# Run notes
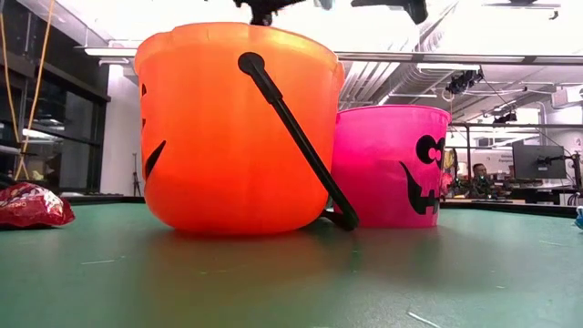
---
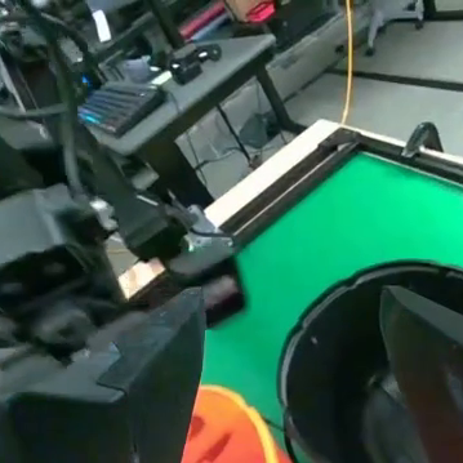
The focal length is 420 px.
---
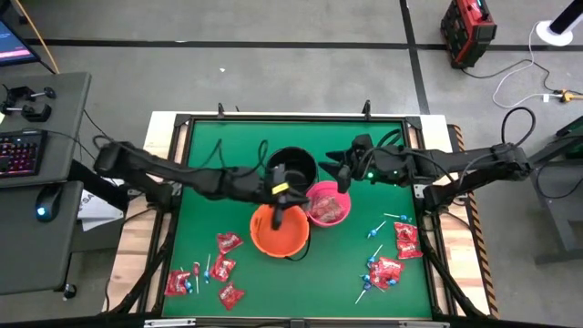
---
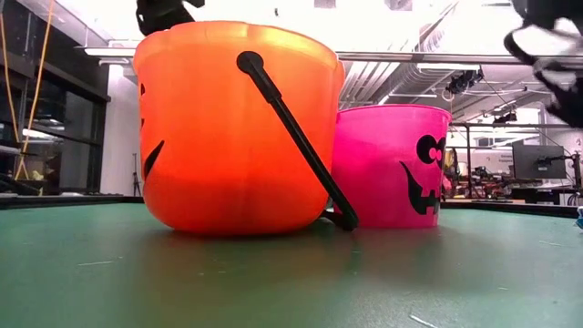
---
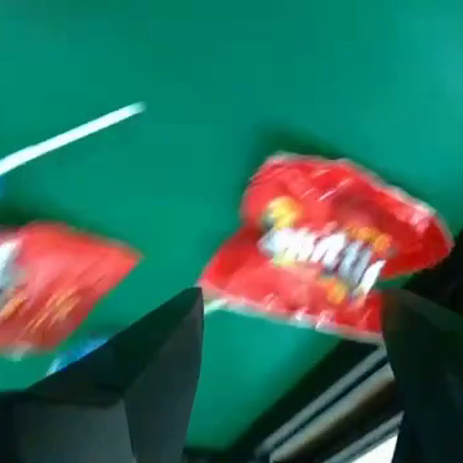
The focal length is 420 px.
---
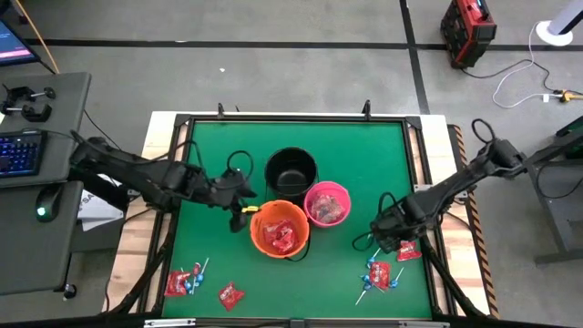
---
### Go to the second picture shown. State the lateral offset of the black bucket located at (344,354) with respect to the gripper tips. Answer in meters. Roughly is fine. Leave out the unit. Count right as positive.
0.07

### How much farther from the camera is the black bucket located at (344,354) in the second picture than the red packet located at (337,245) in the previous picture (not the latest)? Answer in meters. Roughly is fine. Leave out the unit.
0.24

